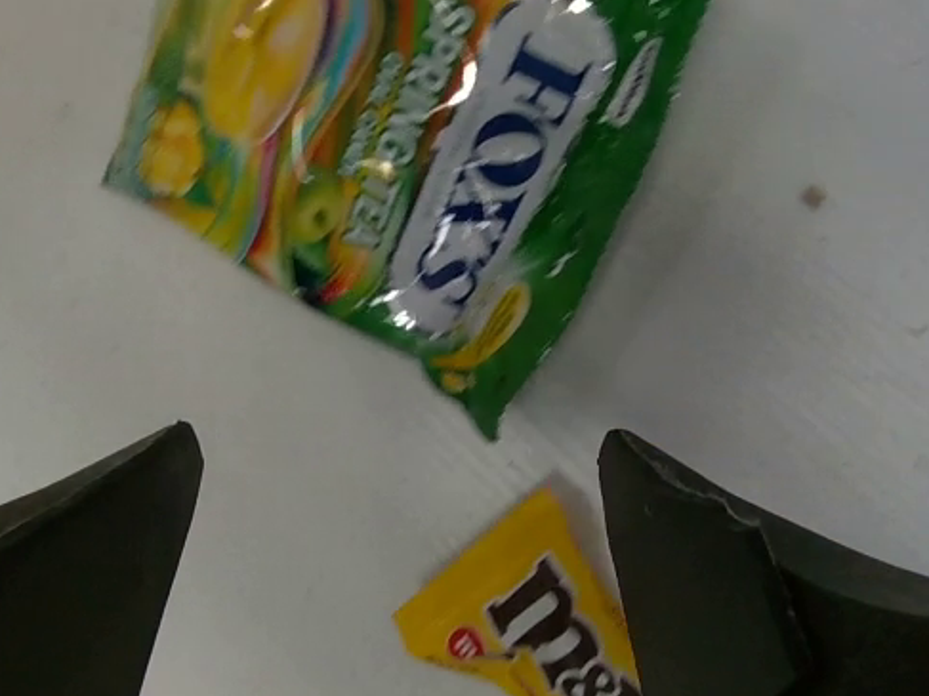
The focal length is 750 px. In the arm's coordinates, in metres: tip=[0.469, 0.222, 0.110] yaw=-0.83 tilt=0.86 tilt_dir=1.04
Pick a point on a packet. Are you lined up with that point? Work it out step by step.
Packet: at (401, 98)
Where the gripper would land if lowered straight down: (484, 403)
Gap right in the image: about -0.021 m
Gap up in the image: about 0.084 m
Image right, in the arm's axes = (cos(yaw), sin(yaw)) = (cos(-0.83), sin(-0.83)) = (0.675, -0.738)
Image up, in the arm's axes = (-sin(yaw), cos(yaw)) = (0.738, 0.675)
Move = gap right * image right + gap up * image up = -0.021 * (0.675, -0.738) + 0.084 * (0.738, 0.675) = (0.048, 0.072) m
Goal = tip + move = (0.469, 0.222) + (0.048, 0.072) = (0.517, 0.294) m
Distance to move = sqrt(0.048^2 + 0.072^2) = 0.087 m
Lined up (within 0.02 m)? 0.087 >= 0.02, so no
